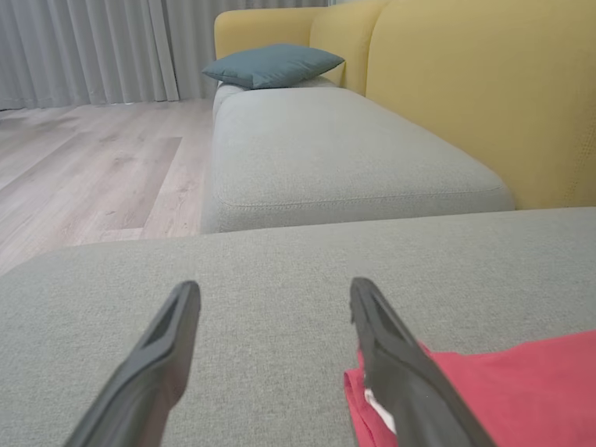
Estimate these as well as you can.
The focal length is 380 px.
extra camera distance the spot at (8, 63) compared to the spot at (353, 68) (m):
1.50
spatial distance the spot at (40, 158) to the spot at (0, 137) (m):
0.80
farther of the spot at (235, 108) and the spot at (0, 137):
spot at (0, 137)
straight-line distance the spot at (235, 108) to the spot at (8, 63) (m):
3.19
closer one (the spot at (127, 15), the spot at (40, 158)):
spot at (40, 158)
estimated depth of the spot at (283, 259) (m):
0.40
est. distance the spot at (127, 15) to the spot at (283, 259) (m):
3.62
